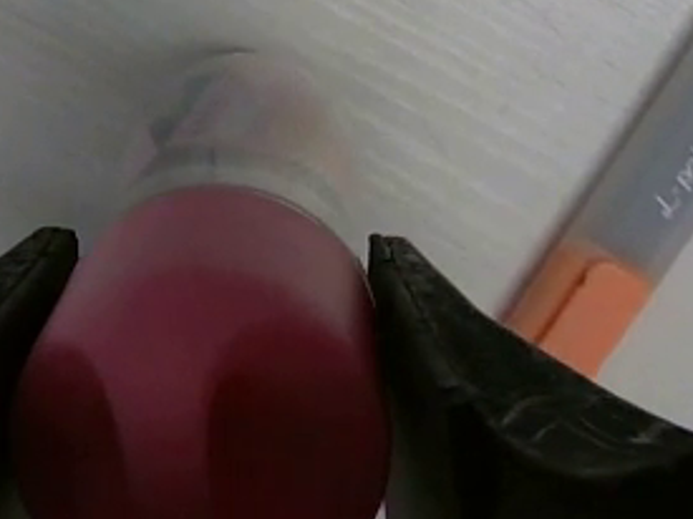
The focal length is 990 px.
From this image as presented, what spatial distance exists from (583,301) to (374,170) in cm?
5.4

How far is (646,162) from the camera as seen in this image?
219 mm

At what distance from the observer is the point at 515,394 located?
8.9 centimetres

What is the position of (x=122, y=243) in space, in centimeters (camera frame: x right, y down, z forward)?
(-2.7, -0.2, 11.6)

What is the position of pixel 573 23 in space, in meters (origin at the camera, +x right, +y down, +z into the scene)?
(0.049, -0.052, 0.217)

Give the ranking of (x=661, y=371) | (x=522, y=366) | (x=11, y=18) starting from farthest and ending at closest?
(x=661, y=371) → (x=11, y=18) → (x=522, y=366)

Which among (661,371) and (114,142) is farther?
(661,371)

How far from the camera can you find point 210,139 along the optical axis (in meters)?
0.152

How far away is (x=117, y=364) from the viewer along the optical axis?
0.101 m

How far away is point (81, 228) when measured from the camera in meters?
0.230

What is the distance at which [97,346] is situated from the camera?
4.02 inches

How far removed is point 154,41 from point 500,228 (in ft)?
0.295

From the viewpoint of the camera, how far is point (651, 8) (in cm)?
21.6

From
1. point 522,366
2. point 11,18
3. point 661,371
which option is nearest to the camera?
point 522,366

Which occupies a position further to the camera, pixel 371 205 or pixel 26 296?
pixel 371 205

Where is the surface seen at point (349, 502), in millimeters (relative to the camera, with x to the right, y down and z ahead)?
(0, 26, 112)

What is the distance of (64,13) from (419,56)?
80mm

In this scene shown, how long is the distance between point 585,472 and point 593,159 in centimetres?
18.0

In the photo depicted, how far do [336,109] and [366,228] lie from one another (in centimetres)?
2.9

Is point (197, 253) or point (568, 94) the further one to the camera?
point (568, 94)

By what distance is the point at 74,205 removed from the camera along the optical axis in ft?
0.748

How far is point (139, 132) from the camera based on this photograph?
0.219 metres

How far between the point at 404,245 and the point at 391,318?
21 millimetres
